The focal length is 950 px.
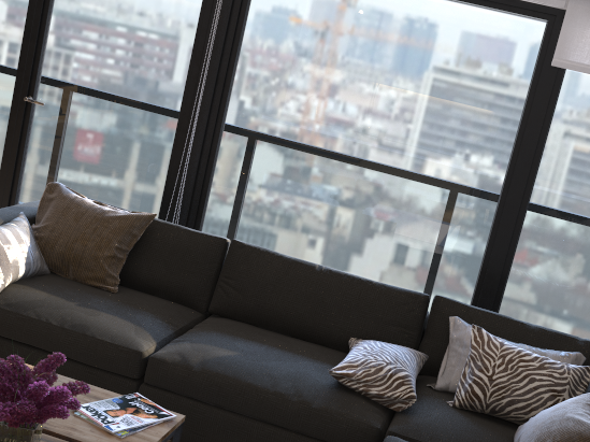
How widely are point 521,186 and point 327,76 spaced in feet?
3.58

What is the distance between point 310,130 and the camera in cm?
478

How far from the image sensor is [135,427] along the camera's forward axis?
3.03m

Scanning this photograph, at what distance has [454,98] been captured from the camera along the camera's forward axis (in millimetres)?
4579

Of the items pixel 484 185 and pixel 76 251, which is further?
pixel 484 185

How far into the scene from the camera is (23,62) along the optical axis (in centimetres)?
509

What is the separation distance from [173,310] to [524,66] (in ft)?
6.54

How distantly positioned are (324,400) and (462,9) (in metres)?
2.03

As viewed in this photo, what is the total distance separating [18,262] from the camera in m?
4.04

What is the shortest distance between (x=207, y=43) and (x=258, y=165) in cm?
66

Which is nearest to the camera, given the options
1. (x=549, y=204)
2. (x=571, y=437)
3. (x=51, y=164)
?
(x=571, y=437)

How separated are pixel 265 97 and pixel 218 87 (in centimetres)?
25

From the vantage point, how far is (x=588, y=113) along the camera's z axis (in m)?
4.43

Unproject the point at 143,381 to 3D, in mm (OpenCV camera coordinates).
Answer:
(-603, 637, 3808)

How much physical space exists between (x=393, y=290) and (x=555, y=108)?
3.85 feet

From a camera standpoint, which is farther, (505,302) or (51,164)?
(51,164)

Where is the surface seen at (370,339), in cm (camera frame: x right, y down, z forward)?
(33, 52, 418)

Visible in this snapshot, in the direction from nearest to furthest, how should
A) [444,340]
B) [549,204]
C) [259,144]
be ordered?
[444,340], [549,204], [259,144]

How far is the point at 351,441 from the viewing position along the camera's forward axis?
3.55 meters

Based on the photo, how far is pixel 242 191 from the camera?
4.91 meters

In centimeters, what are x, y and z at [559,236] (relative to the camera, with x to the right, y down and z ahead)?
(127, 7, 454)

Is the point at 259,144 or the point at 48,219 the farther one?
the point at 259,144

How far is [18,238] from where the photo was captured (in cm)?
411
